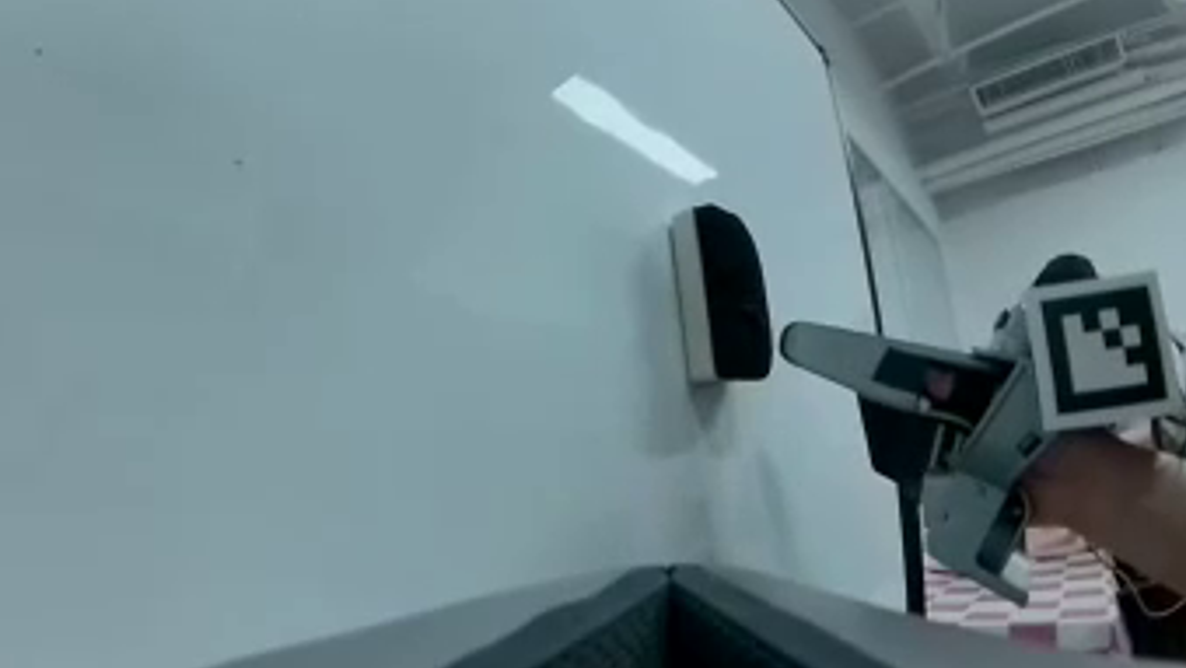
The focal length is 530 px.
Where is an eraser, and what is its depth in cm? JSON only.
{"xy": [729, 295], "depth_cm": 30.2}
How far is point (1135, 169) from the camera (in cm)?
312.7
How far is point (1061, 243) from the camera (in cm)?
344.4
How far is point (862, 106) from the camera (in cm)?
337.9
